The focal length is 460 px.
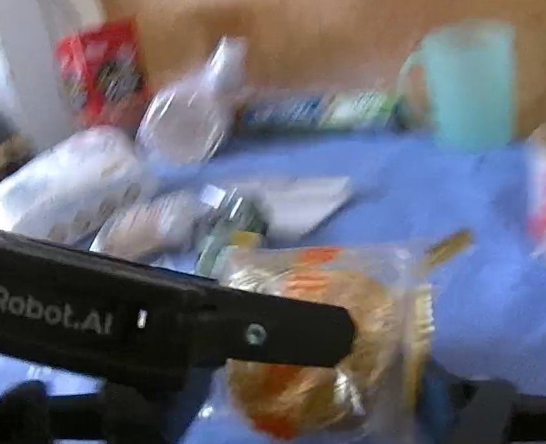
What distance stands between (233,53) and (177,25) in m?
0.22

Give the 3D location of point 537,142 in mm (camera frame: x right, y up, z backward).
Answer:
(140, 44, -217)

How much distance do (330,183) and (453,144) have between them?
0.473 feet

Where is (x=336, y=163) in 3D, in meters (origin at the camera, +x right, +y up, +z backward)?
(0.057, 0.053, -0.417)

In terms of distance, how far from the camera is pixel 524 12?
38.1 centimetres

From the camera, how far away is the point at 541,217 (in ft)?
0.72

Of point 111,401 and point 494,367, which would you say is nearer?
point 111,401

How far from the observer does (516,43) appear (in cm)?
40.2

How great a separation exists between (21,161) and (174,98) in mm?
484

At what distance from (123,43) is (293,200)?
378 millimetres

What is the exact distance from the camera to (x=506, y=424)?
68 millimetres

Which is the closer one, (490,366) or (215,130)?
(490,366)

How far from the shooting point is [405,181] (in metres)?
0.34

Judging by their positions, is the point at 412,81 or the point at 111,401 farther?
the point at 412,81

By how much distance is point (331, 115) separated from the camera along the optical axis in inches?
19.43

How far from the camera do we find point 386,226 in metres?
0.28

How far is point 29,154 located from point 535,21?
858 mm

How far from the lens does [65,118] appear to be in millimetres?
883

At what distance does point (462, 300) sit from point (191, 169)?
0.36 metres

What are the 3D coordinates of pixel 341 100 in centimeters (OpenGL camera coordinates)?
(7.5, 13.7, -50.7)

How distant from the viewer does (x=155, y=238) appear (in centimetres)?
30.7

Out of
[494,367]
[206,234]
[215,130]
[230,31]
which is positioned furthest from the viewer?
[230,31]

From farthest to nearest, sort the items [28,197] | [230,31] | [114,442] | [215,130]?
[230,31], [215,130], [28,197], [114,442]
